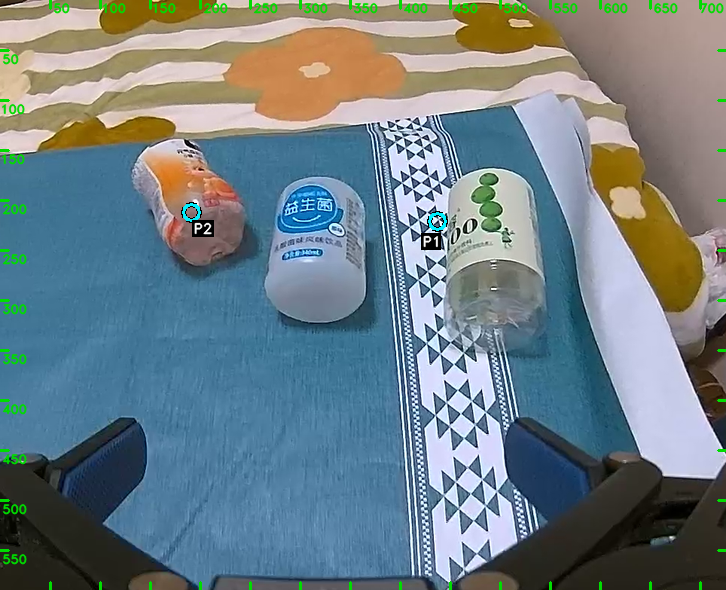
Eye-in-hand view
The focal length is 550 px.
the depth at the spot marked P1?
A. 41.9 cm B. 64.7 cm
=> A
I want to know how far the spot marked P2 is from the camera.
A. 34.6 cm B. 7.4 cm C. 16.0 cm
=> A
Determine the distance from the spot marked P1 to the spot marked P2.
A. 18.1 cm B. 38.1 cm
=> A
